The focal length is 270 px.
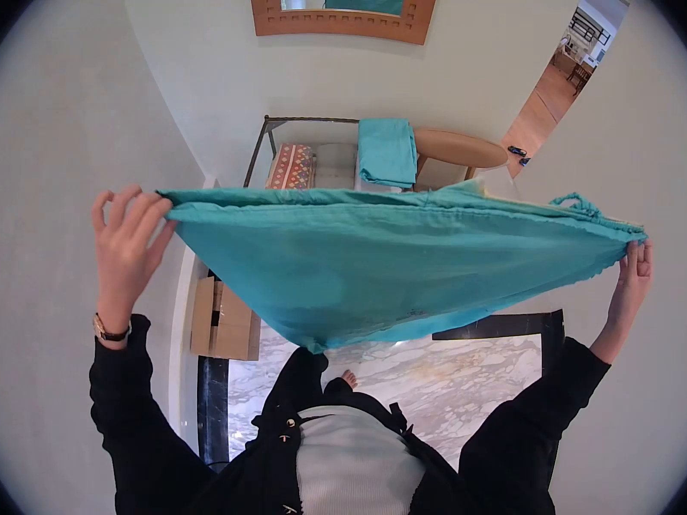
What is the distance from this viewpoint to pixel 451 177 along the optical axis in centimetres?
122.7

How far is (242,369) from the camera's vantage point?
4.374 feet

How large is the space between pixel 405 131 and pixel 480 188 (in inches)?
31.30

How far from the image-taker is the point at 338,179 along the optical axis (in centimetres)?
139.3

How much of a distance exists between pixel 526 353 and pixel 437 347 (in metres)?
0.791

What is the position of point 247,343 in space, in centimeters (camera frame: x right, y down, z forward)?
(-47.6, 42.3, 119.7)

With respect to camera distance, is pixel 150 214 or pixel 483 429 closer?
pixel 150 214

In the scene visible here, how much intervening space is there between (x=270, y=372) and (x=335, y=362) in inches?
14.61

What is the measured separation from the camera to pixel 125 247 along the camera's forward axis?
0.183m

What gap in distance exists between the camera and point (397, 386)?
4.421 feet

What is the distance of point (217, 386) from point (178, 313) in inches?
20.25

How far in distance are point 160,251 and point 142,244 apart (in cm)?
4.2

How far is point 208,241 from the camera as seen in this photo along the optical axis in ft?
0.923

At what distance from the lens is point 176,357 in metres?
1.043

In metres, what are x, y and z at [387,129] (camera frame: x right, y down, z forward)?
(0.163, -0.472, 0.884)

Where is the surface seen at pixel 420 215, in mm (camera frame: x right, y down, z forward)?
(63, -35, 209)

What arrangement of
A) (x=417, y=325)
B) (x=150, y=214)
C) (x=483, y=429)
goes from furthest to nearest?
(x=417, y=325)
(x=483, y=429)
(x=150, y=214)

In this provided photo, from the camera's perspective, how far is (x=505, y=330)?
1.495 meters

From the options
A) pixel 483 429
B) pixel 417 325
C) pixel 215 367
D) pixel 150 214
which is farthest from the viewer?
pixel 215 367

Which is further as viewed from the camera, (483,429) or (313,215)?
(483,429)

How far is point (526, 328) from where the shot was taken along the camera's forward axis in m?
1.526

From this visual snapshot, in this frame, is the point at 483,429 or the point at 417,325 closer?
the point at 483,429

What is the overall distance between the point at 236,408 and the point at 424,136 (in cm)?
167.2
